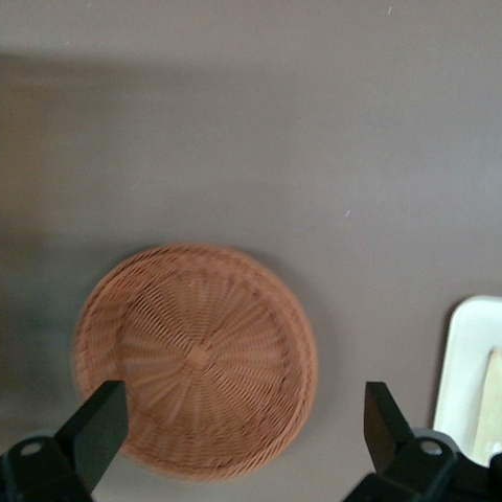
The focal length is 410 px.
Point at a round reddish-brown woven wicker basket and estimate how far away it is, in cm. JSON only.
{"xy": [207, 339], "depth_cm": 51.2}
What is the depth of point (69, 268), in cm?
52.8
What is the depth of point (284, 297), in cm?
45.5
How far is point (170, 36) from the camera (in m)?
0.483
